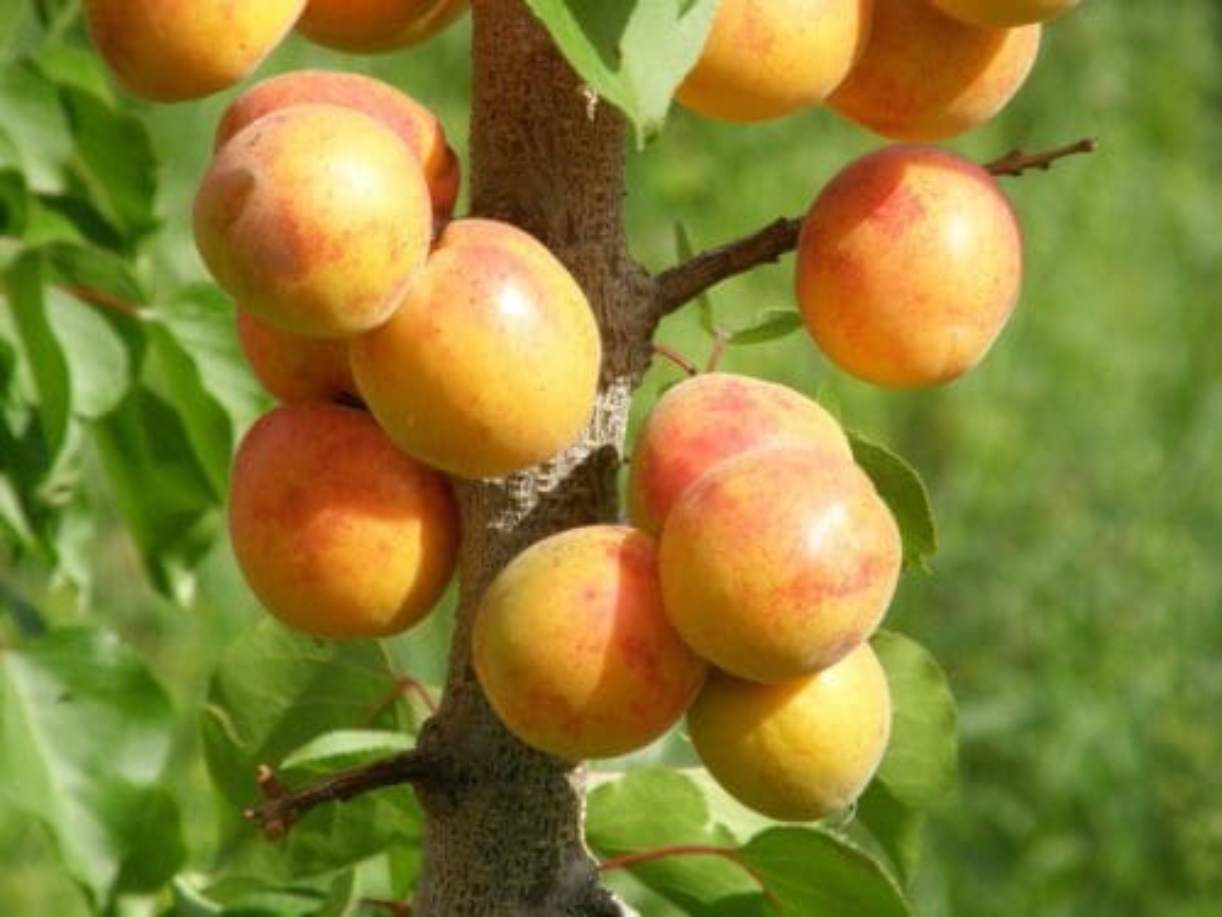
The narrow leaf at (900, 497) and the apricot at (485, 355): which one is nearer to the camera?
Of the apricot at (485, 355) and the narrow leaf at (900, 497), the one nearer the lens is the apricot.
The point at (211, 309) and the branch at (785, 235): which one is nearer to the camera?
Of the branch at (785, 235) and the point at (211, 309), the one nearer the lens is the branch at (785, 235).
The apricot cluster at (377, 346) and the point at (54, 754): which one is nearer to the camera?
Of the point at (54, 754) and the apricot cluster at (377, 346), the one nearer the lens is the apricot cluster at (377, 346).
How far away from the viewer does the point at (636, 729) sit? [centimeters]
From the lens, the point at (636, 729) is about 66.1 centimeters away.
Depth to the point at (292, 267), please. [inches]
In this image, the depth of the point at (292, 267) is roughly 25.1 inches.
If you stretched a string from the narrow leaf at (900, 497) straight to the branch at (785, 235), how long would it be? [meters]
As the crow flies, the narrow leaf at (900, 497) to the branch at (785, 235) is 0.063 meters.
